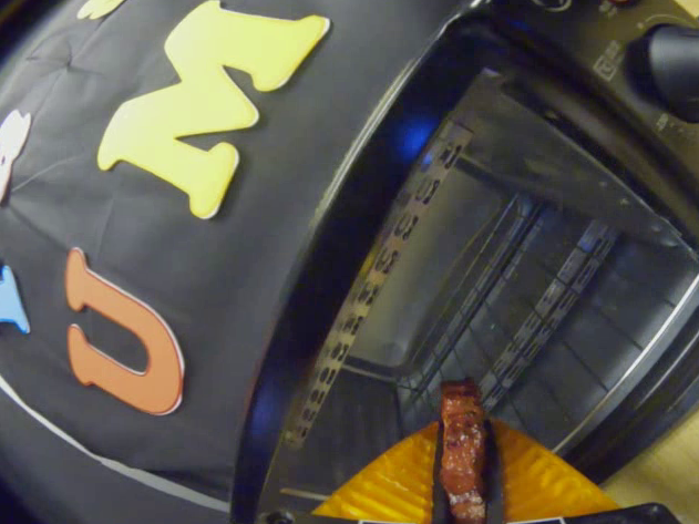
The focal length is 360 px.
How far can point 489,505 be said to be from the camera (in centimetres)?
6.9

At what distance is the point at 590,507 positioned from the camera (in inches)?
2.10

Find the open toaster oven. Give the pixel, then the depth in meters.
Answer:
[545, 301], 0.213 meters

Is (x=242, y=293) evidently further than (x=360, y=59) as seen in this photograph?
Yes

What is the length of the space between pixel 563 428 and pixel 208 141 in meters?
0.568

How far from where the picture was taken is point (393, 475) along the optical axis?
0.302 ft

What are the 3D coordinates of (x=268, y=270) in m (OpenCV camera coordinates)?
(-0.118, 0.013, 0.504)

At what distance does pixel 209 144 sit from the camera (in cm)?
48.3

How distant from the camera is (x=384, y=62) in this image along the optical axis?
16.80 inches

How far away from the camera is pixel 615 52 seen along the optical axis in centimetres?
6.1

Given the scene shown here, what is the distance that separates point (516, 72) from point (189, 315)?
56.7 cm

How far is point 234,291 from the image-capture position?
516 millimetres

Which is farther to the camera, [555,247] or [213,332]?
[213,332]

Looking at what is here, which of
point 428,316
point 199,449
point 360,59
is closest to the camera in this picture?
point 428,316

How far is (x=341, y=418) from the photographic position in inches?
10.66

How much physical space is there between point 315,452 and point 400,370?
0.149 meters

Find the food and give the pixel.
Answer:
(463, 462)

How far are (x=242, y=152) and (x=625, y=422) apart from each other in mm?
540

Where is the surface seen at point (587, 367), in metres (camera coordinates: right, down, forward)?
(0.125, 0.066, 0.154)
